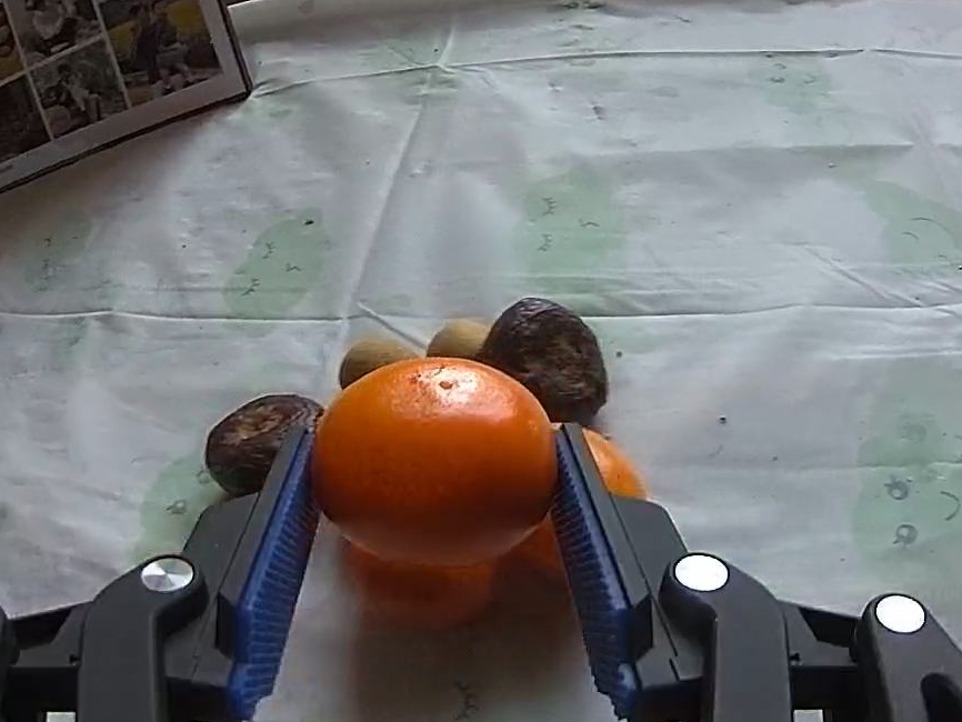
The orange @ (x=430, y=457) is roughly 0.039 m across.
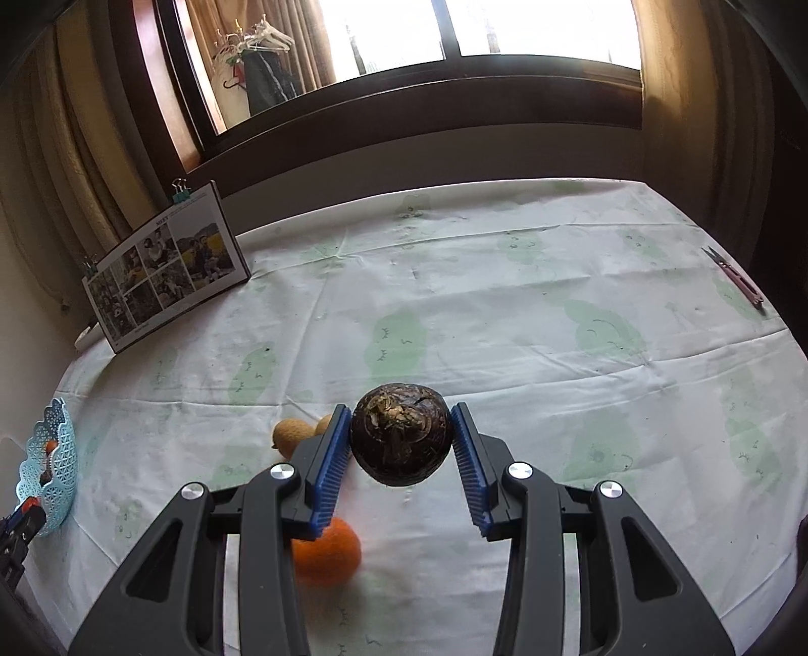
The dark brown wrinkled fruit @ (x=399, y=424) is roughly 0.035 m across.
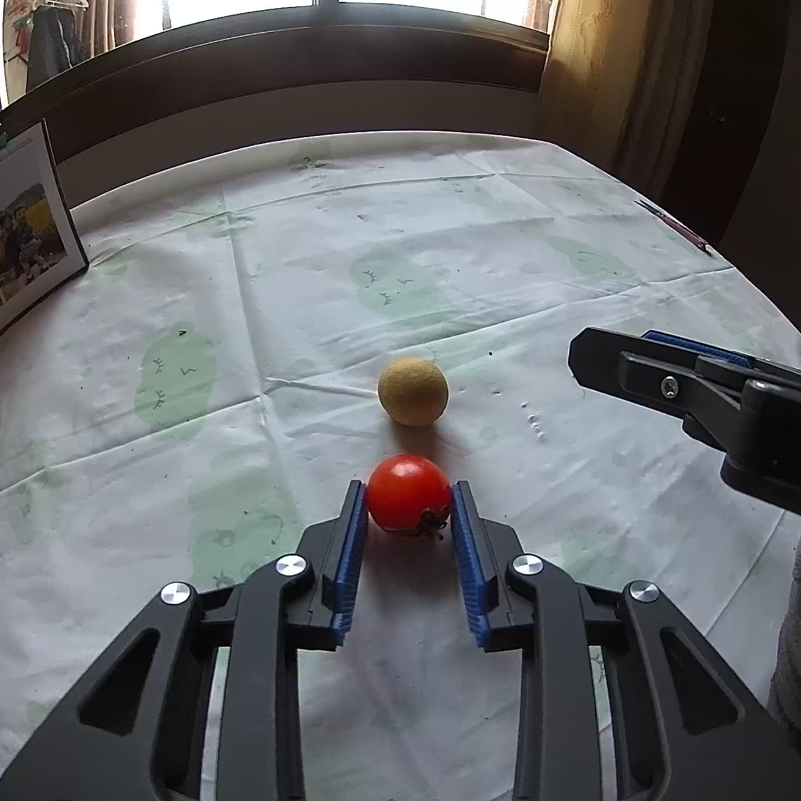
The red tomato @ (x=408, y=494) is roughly 0.026 m across.
